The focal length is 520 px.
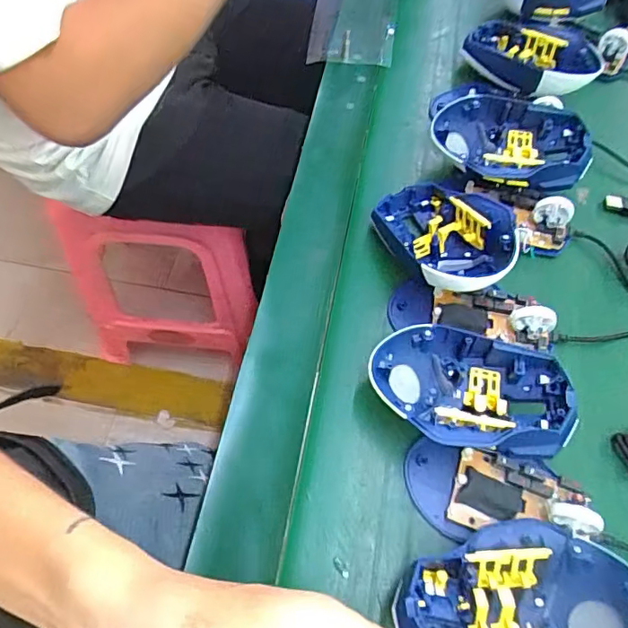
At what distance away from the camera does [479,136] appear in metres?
0.427

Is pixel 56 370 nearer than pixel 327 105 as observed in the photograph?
No

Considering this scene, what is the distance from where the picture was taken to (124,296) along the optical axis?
121.6cm

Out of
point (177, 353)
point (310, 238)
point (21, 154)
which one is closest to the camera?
point (310, 238)

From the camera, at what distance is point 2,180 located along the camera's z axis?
1281mm

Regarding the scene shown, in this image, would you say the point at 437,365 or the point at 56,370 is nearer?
the point at 437,365

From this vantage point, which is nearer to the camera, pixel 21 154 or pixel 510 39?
pixel 510 39

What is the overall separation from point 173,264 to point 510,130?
891 millimetres

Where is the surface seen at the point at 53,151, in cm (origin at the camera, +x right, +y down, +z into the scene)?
(-29.9, -18.7, 60.1)

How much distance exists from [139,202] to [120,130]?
94 millimetres

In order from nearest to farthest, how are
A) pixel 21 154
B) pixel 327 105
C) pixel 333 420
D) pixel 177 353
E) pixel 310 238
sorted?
pixel 333 420, pixel 310 238, pixel 327 105, pixel 21 154, pixel 177 353

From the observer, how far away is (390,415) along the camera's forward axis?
33.9 cm

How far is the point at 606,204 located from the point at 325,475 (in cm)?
30.7

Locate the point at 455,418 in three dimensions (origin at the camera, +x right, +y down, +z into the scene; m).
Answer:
(0.081, 0.060, 0.300)

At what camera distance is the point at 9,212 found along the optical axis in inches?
49.34

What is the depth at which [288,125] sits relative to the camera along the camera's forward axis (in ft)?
2.180

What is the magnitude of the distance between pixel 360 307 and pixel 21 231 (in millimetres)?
1153

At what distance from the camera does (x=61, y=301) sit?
119.0 centimetres

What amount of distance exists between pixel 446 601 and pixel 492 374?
13.4 cm

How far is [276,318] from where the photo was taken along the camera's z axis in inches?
14.31

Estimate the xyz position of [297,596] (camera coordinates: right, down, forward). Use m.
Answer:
(-0.007, 0.111, 0.206)

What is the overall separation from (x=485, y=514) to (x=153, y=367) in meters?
0.920

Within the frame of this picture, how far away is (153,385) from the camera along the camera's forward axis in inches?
43.61
